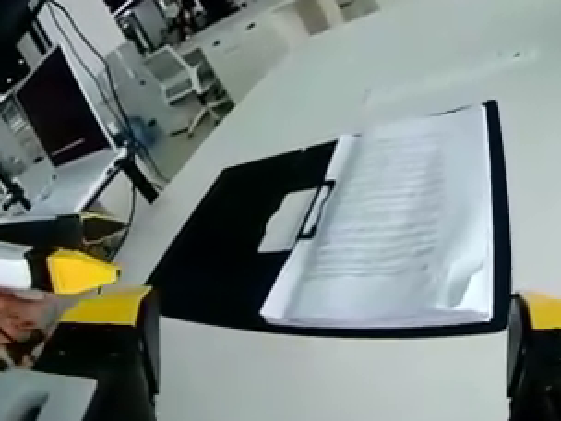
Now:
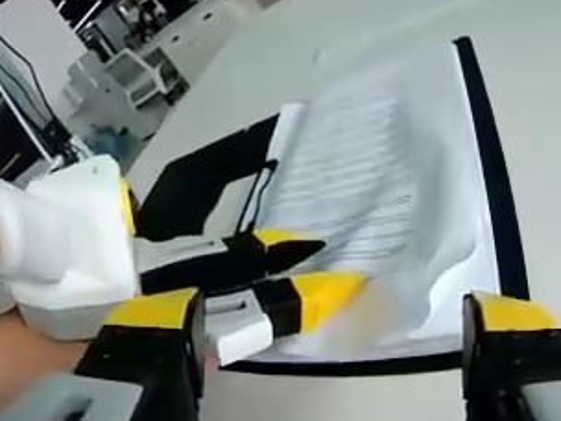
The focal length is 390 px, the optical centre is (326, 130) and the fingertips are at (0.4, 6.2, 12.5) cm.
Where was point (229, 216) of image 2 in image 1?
[292, 220]
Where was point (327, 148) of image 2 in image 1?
[375, 177]
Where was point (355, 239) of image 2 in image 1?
[395, 247]
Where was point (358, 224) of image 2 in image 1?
[399, 236]
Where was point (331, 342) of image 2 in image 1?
[372, 314]
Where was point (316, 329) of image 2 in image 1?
[362, 305]
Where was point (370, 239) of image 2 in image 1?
[407, 247]
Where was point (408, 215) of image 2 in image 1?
[436, 232]
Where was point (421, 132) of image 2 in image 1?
[451, 175]
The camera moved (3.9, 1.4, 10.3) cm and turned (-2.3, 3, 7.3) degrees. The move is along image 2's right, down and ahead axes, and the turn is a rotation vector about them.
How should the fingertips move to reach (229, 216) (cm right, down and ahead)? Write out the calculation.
Same point in image 1: (292, 220)
Lens distortion: small
Without the rotation = (292, 220) rotated by (2.3, -3, -7.3) degrees = (282, 209)
Shift in x = 282 - 229 = 53 px
Pixels from centre = 282 - 326 = -44 px
Depth = (focal length * move right - pixels from centre * move ahead) / shift = (390 * 3.9 - (-44) * 10.3) / 53 = (1521 - (-453.2)) / 53 = 1974.2 / 53 = 37.2 cm
Right of the camera: about -9.6 cm
Down from the camera: about 8.6 cm
Offset = (right, down, depth) - fingertips = (-9.6, 8.6, 37.2) - (0.4, 6.2, 12.5) = (-10.0, 2.4, 24.7) cm
Would closing now pinch that exact spot? no
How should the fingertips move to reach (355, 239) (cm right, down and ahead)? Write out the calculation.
Same point in image 1: (395, 247)
Lens distortion: too large to triangulate
Depth: about 24.8 cm
Right of the camera: about 1.9 cm
Down from the camera: about 7.1 cm
Offset = (right, down, depth) - fingertips = (1.9, 7.1, 24.8) - (0.4, 6.2, 12.5) = (1.5, 0.9, 12.3) cm
Would closing now pinch that exact spot? no
